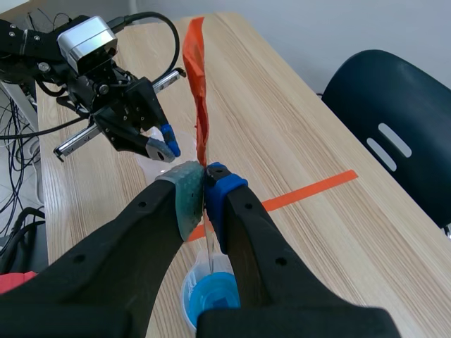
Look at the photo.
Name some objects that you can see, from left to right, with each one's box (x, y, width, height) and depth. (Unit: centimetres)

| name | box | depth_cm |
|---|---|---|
| clear plastic cup | [135, 127, 62, 58] | 51.1 |
| clear plastic cup | [180, 250, 60, 82] | 36.6 |
| red object | [183, 17, 26, 151] | 10.4 |
| orange tape strip | [188, 170, 170, 72] | 49.3 |
| blue bottle cap | [188, 272, 52, 55] | 36.8 |
| dark blue plastic chair | [322, 50, 129, 180] | 64.2 |

